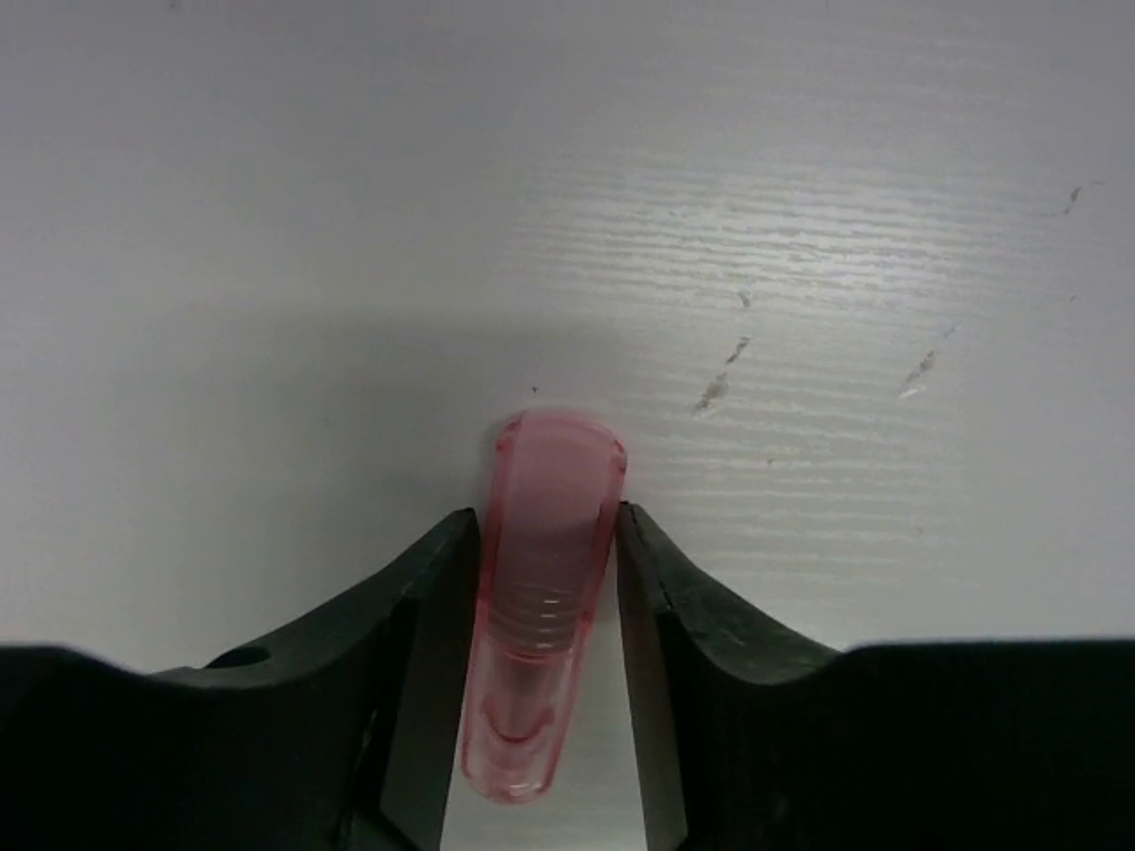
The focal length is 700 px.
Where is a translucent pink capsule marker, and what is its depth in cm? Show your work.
Position in the image: (561, 465)
Edges: (502, 802), (568, 414)
Apparent size = √((568 - 502)² + (802 - 414)²) = 394 px
Real size ≈ 9.1 cm
Depth = focal length · real size / apparent size = 700 · 9.1 / 394 = 16.2 cm
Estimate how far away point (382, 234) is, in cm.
14.7
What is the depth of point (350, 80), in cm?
14.3
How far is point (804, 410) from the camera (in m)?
0.153
